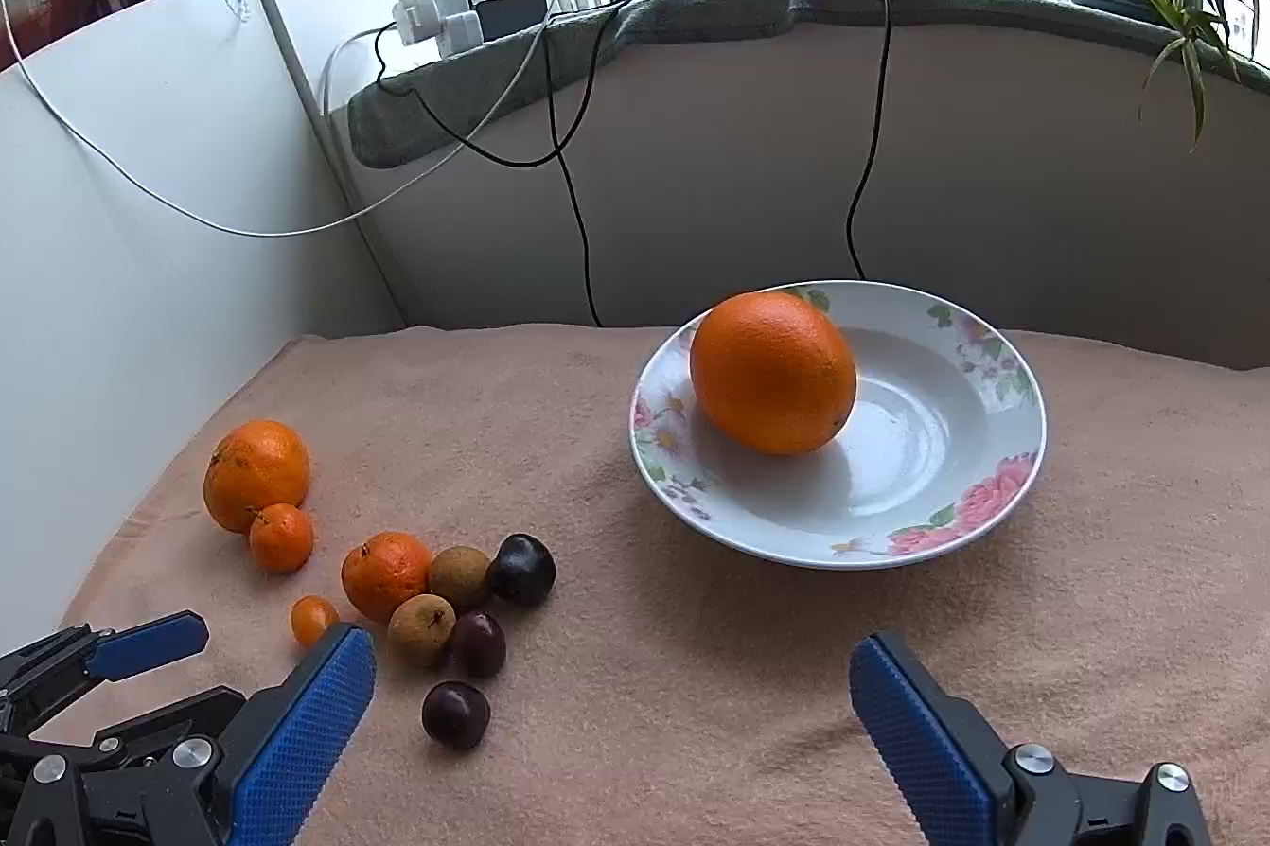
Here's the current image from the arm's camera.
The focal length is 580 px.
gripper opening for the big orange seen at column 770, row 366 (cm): 7
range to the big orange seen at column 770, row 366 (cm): 20
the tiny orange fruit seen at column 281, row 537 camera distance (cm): 27
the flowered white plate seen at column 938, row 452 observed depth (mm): 218
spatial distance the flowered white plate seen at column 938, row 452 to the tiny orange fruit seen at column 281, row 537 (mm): 317
